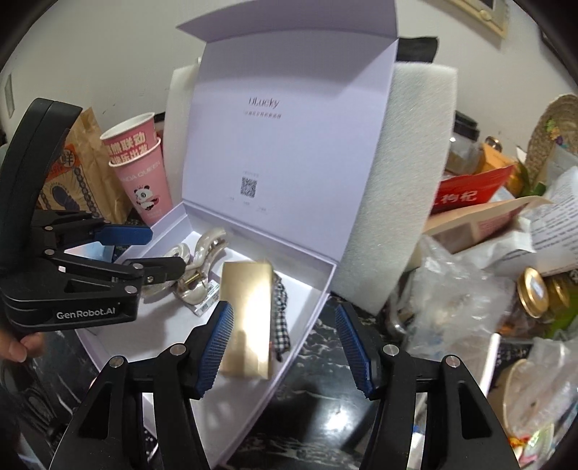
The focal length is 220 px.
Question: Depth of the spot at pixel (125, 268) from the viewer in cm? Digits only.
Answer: 10.8

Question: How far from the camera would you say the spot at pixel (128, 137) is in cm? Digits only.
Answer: 20.7

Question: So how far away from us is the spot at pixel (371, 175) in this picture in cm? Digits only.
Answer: 17.0

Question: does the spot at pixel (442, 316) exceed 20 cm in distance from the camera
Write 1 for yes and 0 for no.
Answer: 0

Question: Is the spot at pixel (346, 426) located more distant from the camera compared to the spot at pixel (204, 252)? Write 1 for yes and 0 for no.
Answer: 0

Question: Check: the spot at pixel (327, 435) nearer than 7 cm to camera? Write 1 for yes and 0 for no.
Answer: 0

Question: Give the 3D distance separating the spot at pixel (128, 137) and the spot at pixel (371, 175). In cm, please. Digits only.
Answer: 28.6

